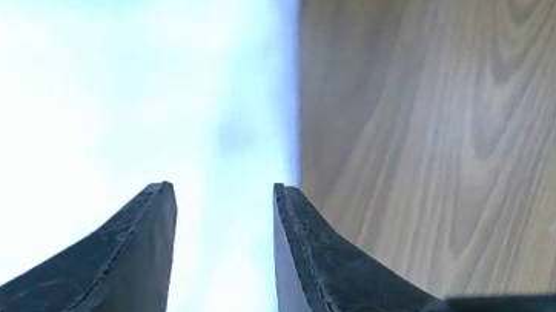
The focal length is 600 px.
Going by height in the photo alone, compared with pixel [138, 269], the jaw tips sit higher.
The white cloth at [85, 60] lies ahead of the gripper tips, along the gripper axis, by 120 mm.
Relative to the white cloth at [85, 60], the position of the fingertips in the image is lower.
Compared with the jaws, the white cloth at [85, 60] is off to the left.
